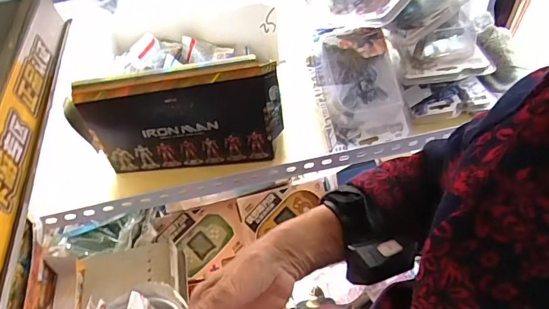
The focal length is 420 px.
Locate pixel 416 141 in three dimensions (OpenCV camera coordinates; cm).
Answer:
(20.0, -1.8, 59.0)

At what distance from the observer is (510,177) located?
23.0 centimetres

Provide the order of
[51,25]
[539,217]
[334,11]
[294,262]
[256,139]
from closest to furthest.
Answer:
[539,217], [51,25], [294,262], [256,139], [334,11]

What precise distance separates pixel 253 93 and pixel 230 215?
1.124ft

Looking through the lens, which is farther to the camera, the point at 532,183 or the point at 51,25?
the point at 51,25

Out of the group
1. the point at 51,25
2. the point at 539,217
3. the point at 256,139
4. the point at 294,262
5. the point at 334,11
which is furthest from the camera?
the point at 334,11

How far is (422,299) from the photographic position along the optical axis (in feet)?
0.749

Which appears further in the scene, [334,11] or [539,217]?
[334,11]

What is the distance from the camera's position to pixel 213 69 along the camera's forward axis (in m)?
0.515

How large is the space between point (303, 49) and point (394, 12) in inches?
8.65

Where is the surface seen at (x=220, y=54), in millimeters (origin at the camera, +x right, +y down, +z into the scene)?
(-84, -156, 655)

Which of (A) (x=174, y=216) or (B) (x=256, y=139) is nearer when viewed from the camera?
(B) (x=256, y=139)

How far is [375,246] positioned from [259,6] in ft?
1.332

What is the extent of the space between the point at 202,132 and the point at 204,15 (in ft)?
0.594

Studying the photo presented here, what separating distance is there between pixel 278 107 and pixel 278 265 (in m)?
0.260

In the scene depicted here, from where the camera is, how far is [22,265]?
1.478 feet

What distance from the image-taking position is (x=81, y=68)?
26.74 inches

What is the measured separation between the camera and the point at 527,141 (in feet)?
0.758

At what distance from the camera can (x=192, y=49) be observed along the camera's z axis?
0.643 metres

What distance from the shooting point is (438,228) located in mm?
241

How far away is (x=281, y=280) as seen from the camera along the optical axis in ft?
1.164

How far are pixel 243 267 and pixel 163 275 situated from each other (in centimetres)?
28.6

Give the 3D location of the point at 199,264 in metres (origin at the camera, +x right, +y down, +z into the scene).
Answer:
(-0.142, 0.206, 0.792)
